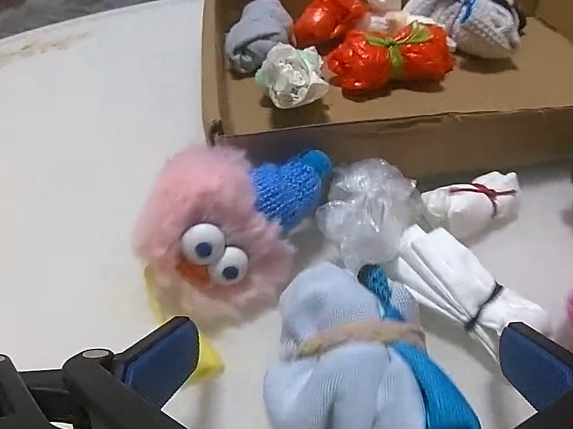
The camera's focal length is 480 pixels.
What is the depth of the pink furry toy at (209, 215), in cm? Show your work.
Physical size: about 5.8 cm
Opposite edges: (151, 192), (293, 249)
Size in the image = sqrt((293 - 151)^2 + (249 - 192)^2) = 153 px
Distance from the camera = focal length * physical size / size in the image = 480 * 5.8 / 153 = 18.2 cm
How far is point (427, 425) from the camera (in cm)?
11.5
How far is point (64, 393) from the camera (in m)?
0.078
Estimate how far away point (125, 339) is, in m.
0.176
